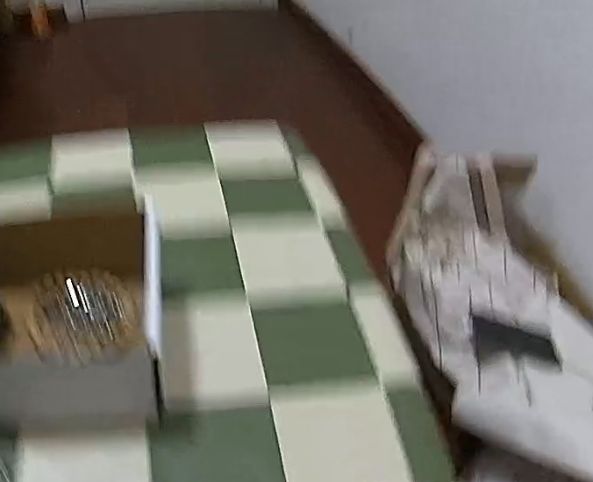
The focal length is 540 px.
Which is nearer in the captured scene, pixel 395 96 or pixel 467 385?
pixel 467 385

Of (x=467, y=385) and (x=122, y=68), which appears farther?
(x=122, y=68)

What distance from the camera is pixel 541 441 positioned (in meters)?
0.576

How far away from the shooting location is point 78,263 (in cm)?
35.5

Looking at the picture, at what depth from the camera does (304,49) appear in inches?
78.62

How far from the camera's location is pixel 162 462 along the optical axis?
28.0 cm

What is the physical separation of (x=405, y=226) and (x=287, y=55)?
1.276 metres

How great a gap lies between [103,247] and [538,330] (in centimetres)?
66.7

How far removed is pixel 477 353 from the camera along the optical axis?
72.4 centimetres

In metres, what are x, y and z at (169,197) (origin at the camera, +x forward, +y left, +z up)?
(0.463, 0.109, 0.039)

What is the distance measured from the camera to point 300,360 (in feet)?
1.151

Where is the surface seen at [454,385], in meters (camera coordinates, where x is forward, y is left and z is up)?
(0.739, -0.235, -0.195)

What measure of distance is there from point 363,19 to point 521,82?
790mm

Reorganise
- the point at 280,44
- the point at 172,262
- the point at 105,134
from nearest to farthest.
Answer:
1. the point at 172,262
2. the point at 105,134
3. the point at 280,44

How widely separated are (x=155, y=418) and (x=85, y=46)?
1.934 m

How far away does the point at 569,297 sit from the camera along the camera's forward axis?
0.850 m

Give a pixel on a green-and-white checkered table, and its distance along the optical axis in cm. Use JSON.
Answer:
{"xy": [237, 472], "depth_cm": 28.4}

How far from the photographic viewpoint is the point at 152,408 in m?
0.286
